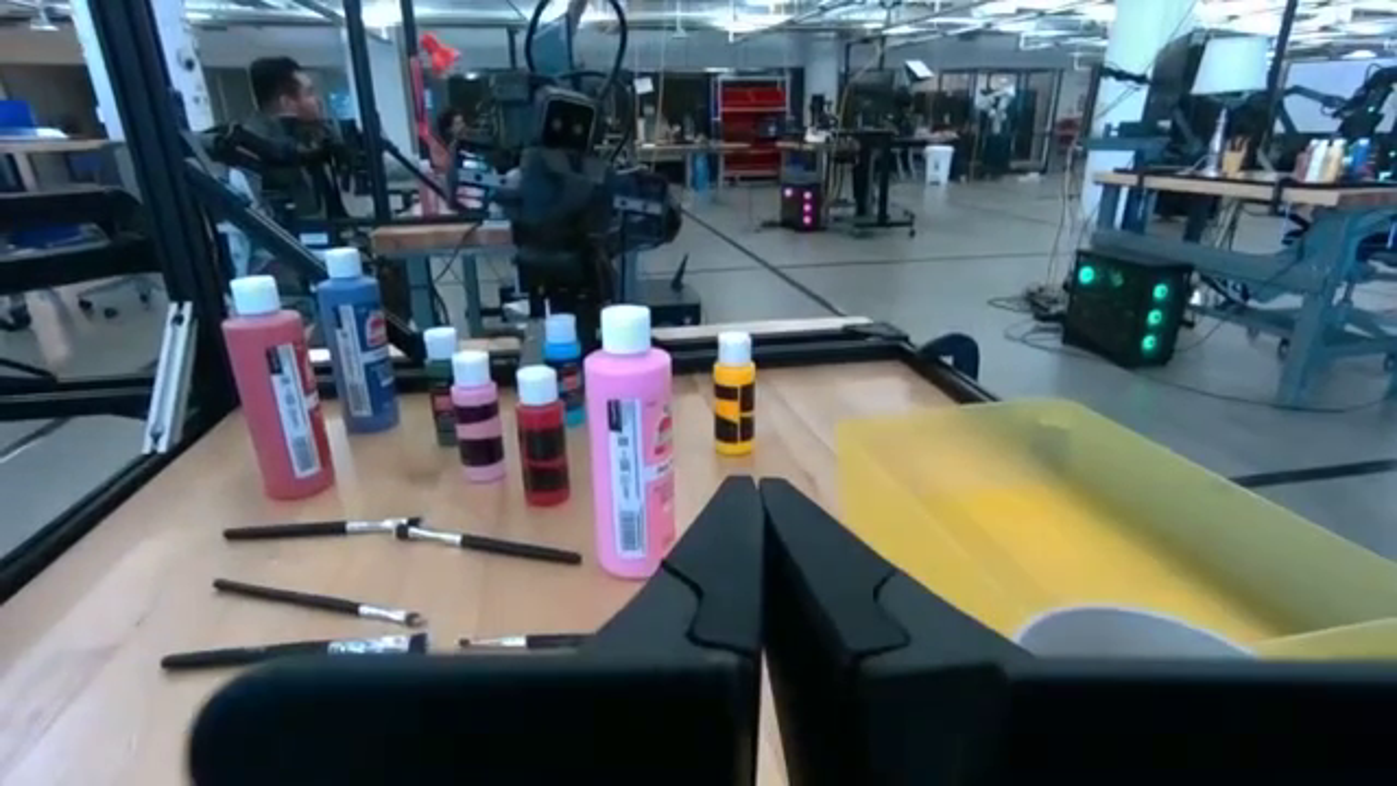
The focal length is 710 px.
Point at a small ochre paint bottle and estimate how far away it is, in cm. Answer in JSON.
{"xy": [734, 370], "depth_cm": 56.4}
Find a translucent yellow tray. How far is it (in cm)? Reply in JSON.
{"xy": [1031, 509], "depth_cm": 49.8}
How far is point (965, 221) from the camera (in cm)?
580.9
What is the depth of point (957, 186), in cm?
572.8
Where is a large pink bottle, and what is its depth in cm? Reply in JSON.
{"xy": [627, 367], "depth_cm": 38.8}
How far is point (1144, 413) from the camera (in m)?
2.756
